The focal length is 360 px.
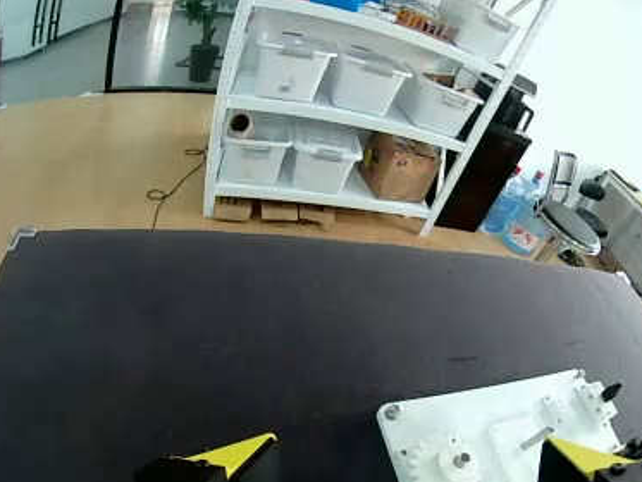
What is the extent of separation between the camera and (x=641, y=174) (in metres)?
2.15

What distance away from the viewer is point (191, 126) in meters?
2.06

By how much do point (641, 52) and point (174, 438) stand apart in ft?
9.91

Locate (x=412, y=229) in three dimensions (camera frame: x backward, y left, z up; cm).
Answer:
(-180.5, -45.9, 6.1)

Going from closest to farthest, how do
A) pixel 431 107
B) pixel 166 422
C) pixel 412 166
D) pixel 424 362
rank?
pixel 166 422 < pixel 424 362 < pixel 431 107 < pixel 412 166

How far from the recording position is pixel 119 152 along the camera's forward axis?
5.545 feet

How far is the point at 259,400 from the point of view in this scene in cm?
26.3

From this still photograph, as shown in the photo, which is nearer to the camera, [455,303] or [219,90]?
[455,303]

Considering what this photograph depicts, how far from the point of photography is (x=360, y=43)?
1.52 meters

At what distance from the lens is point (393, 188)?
1646 mm

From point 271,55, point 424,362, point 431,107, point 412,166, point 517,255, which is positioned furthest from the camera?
point 517,255

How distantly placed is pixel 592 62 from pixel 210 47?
2.50 metres

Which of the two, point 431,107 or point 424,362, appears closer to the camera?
point 424,362

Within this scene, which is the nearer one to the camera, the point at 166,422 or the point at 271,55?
the point at 166,422

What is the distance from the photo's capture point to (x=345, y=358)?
0.32m

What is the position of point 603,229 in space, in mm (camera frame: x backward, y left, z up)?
(-1807, -1761, 154)

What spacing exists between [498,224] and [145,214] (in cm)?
180.5

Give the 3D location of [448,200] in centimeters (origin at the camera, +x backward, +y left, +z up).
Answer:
(-177.0, -63.7, 22.0)

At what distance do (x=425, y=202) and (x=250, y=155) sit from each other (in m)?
0.90

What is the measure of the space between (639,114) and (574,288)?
8.289ft

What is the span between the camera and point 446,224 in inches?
73.55

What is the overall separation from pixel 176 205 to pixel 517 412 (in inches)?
58.95

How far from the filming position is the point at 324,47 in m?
1.29
